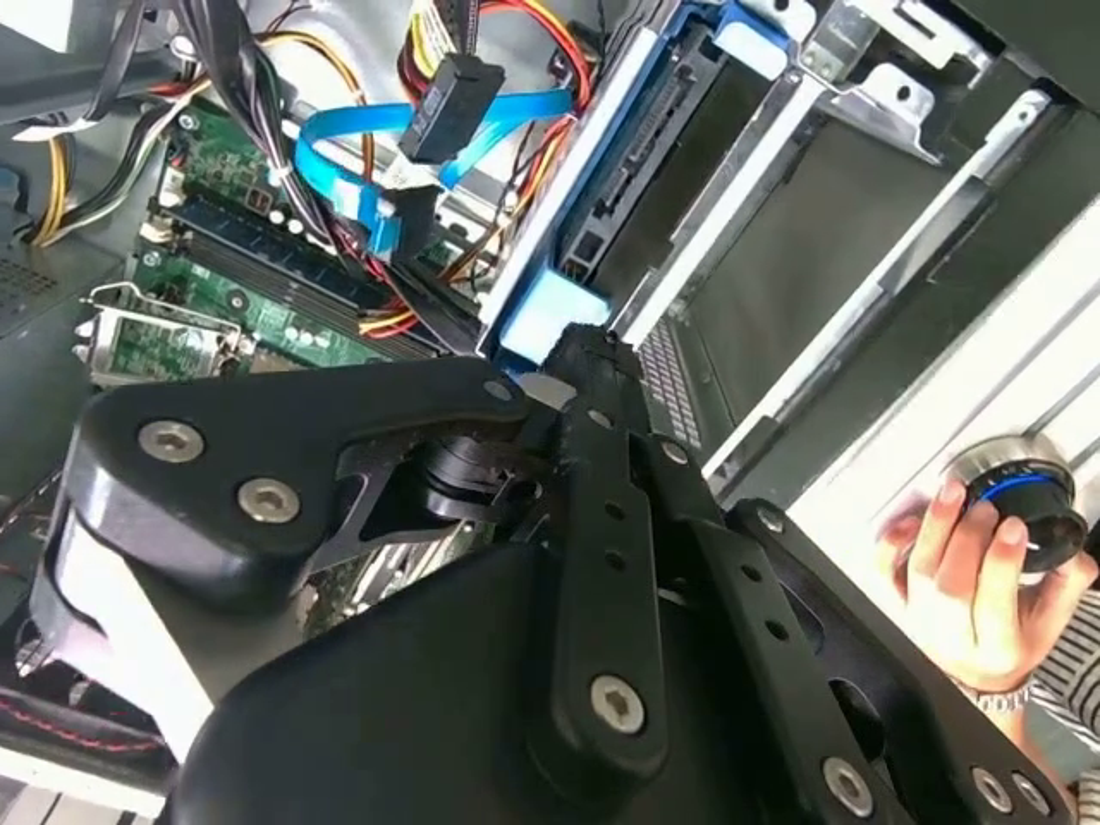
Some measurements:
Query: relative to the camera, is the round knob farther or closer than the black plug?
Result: farther
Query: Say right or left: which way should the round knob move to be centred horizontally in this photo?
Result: left
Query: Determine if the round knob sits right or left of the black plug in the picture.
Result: right
